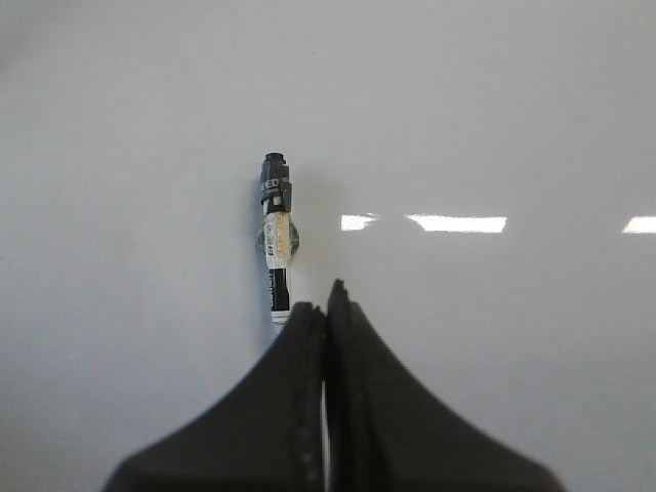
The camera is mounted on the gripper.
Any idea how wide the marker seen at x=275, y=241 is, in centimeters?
Looks like 1.8 cm.

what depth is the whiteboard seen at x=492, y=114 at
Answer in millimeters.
About 381 mm from the camera.

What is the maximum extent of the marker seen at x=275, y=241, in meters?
It's 0.123 m long.

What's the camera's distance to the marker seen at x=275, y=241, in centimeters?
The camera is 34.2 cm from the marker seen at x=275, y=241.

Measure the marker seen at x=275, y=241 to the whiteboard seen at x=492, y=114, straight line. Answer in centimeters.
~19.0 cm

